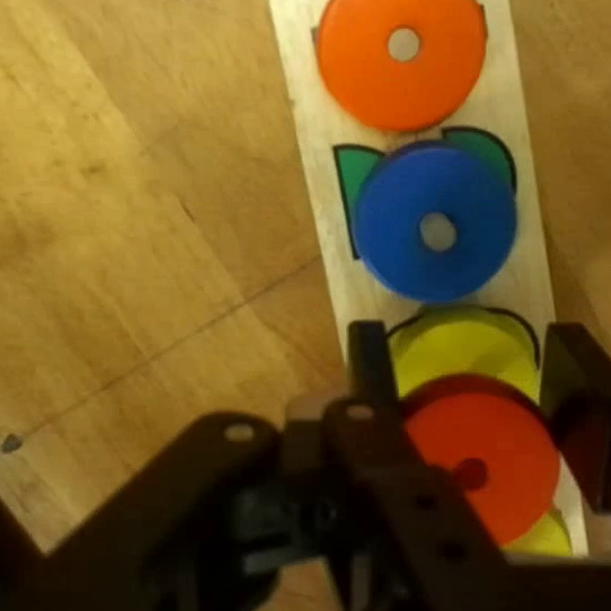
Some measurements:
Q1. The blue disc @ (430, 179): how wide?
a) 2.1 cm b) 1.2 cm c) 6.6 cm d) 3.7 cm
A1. d)

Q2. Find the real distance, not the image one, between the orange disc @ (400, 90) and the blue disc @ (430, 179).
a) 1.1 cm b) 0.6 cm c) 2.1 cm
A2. c)

